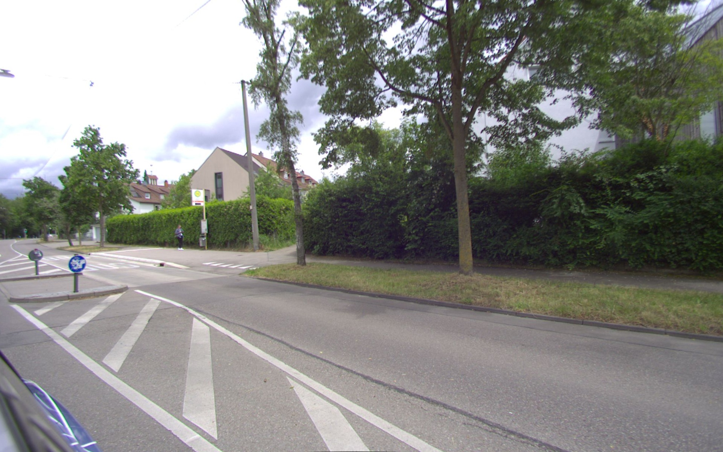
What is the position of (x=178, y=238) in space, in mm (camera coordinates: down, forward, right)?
(933, 26127, -12353)

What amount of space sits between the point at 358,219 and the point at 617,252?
848cm

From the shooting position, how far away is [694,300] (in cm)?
633

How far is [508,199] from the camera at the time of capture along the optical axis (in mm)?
11453

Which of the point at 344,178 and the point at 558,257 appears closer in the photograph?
the point at 558,257

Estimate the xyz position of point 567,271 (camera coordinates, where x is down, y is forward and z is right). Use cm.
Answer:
(125, 1043, 587)

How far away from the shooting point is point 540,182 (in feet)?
37.7

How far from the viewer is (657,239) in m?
8.86

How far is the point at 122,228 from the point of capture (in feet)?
128

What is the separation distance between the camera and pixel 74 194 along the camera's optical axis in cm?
3056

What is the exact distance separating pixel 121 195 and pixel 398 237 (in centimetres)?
2609

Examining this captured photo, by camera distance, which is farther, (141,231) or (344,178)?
(141,231)

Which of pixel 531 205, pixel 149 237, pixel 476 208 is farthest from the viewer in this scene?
pixel 149 237

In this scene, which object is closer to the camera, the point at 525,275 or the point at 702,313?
the point at 702,313

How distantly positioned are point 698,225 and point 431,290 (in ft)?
19.9

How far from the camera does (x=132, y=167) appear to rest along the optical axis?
32277 millimetres

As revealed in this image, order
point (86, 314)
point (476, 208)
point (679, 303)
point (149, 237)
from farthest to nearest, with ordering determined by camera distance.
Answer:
point (149, 237), point (476, 208), point (86, 314), point (679, 303)

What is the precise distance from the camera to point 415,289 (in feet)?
29.2

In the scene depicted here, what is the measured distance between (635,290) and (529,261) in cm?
347

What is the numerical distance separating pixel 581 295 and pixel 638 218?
3.62 m

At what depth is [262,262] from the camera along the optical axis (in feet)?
59.9

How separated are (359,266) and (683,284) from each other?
31.3ft

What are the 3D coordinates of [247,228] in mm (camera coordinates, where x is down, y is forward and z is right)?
(215, 21645, -6240)
